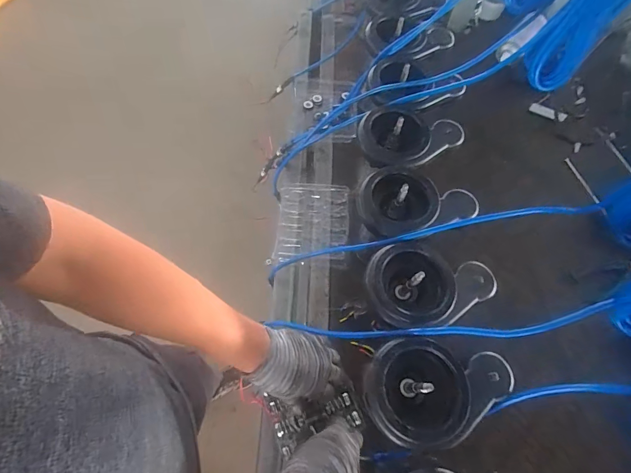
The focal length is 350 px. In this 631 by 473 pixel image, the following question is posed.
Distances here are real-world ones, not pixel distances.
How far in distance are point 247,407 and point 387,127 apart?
103.3 centimetres

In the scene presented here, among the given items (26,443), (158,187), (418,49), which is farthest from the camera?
(158,187)

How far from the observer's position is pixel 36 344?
0.750 ft

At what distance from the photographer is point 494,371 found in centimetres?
41.6

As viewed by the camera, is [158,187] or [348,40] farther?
[158,187]

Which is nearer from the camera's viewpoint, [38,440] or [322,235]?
[38,440]

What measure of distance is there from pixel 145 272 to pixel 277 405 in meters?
0.298

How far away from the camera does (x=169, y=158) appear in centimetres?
219.9

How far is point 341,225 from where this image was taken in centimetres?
67.0

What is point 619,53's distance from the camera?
90.0cm

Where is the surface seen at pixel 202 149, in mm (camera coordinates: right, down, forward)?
(-727, -559, 2271)

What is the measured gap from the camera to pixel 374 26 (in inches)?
27.27

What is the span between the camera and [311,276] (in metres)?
0.636

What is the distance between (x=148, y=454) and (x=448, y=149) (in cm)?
56.4

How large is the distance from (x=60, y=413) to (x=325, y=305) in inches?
17.11

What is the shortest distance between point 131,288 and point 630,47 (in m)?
1.222

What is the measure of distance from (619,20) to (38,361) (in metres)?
1.322

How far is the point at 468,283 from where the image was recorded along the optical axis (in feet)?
1.516

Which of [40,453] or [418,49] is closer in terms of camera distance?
[40,453]

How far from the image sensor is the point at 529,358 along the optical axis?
2.045 feet

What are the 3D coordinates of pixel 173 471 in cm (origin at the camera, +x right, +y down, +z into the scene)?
(-14.3, 23.7, 35.4)

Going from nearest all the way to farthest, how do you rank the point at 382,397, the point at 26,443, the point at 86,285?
the point at 26,443 → the point at 86,285 → the point at 382,397

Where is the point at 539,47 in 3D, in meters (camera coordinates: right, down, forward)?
(0.272, -0.230, 0.428)
